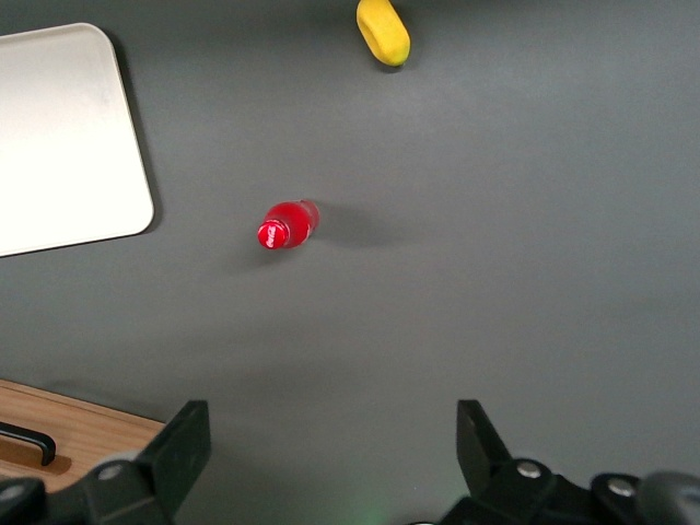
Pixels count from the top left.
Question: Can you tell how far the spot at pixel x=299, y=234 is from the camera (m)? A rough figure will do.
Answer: 0.48m

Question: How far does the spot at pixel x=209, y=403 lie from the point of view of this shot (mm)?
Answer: 632mm

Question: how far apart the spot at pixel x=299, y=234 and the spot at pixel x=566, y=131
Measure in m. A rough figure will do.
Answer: 0.39m

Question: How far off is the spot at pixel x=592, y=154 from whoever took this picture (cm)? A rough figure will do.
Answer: 57cm

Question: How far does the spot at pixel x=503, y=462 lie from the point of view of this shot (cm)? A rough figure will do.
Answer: 10cm

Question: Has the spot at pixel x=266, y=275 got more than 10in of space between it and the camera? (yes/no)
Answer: yes

